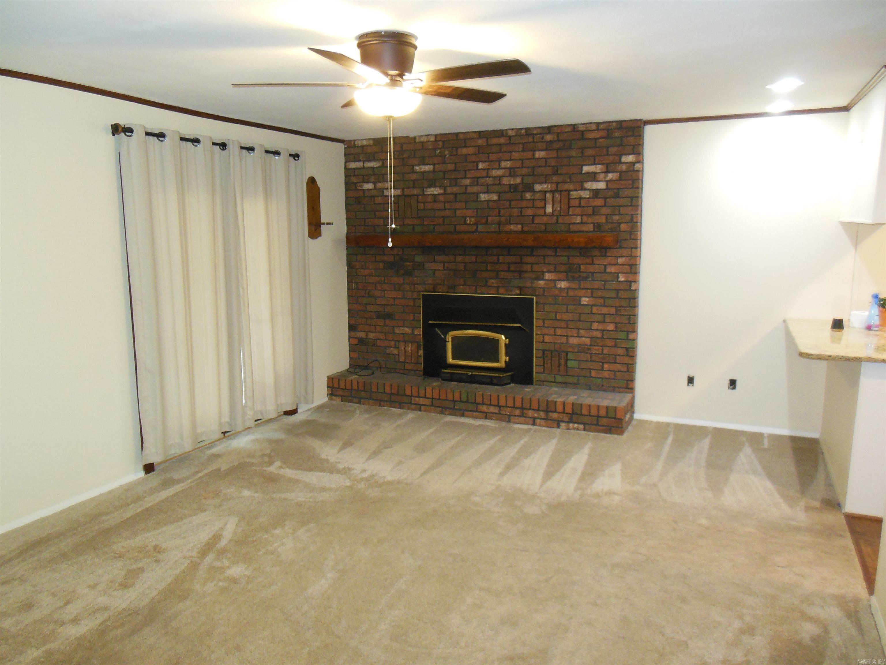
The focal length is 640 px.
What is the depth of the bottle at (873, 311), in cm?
431.4
